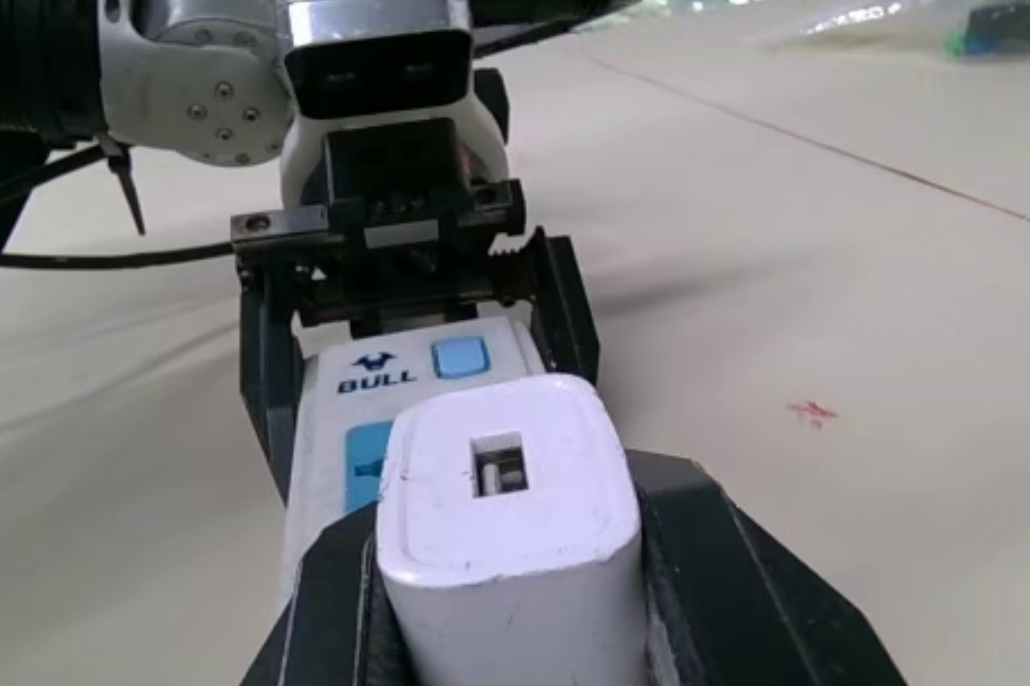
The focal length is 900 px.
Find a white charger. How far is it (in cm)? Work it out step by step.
Location: (511, 585)
Edge pixels: (413, 664), (646, 634)
Span in the image = sqrt((646 - 413)^2 + (664 - 634)^2) = 235 px
Real span: about 2.0 cm
Depth = focal length * real span / span in the image = 900 * 2.0 / 235 = 7.7 cm
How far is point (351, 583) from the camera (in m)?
0.077
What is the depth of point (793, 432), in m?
0.210
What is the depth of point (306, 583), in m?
0.079
